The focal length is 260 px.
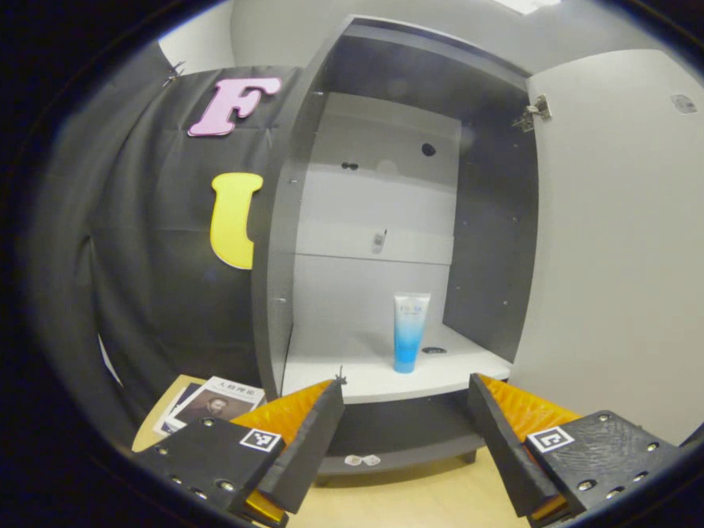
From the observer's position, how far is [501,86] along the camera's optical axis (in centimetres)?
30.2

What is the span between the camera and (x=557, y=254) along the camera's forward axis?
268 millimetres

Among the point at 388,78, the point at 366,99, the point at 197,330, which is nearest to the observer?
the point at 388,78

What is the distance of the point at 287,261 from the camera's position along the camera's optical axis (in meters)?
0.400

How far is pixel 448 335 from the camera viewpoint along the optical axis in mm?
520

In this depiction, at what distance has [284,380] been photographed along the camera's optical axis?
11.97 inches

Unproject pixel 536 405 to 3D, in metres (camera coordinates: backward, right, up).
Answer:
(-0.079, 0.084, -0.081)

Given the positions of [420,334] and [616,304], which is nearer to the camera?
[616,304]

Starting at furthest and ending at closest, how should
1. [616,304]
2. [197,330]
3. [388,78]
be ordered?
[197,330] > [388,78] > [616,304]

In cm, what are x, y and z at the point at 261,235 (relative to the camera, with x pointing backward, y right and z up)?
(-22.9, -8.7, 2.9)

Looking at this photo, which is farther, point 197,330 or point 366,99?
point 197,330

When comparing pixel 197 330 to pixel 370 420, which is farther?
pixel 197 330

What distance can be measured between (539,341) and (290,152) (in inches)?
17.26

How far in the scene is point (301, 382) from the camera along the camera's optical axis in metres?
0.305

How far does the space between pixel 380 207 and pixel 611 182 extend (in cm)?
46.8

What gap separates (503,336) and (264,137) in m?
0.925

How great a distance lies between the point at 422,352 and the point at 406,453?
0.240 meters

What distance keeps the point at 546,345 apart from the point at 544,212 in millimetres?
234

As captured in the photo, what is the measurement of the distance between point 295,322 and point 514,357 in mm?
457

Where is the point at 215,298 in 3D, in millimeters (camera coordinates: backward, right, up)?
(-684, -422, -114)

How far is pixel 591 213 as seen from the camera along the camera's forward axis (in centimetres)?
20.5

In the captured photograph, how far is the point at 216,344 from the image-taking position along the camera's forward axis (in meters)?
0.686

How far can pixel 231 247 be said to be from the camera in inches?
27.17
